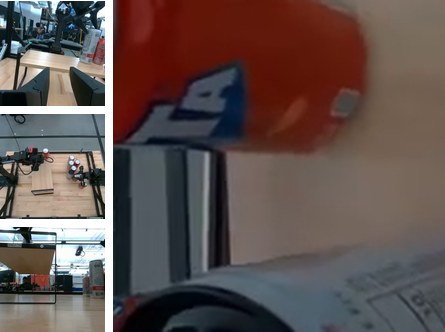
Estimate the camera's range to the spot at pixel (271,51). (in centimetres) A rough figure will do. Digits only.
Answer: 21
Estimate depth: the white can seen at (429,311). (in centimetres) A rough figure will do. Digits only.
Answer: 13
Report the depth value at the red can seen at (187,62). (in centimetres) A rough figure will do. Digits only.
Answer: 18
distance camera the spot at pixel (168,308)
(in centimetres) A rough figure will do. Digits only.
Answer: 12
Measure how far the red can seen at (187,62) and the white can seen at (429,311) are from each other. (in centimetres) A rough figure will do. Digits only.
Answer: 9
What's the depth of the spot at pixel (376,232) in this frame (centimetres)? A rough figure will do. Digits only.
Answer: 25
How far apart, point to point, are the spot at pixel (168,308) and the spot at pixel (160,57) (centimetres)? A rough figure will do. Digits only.
Answer: 8
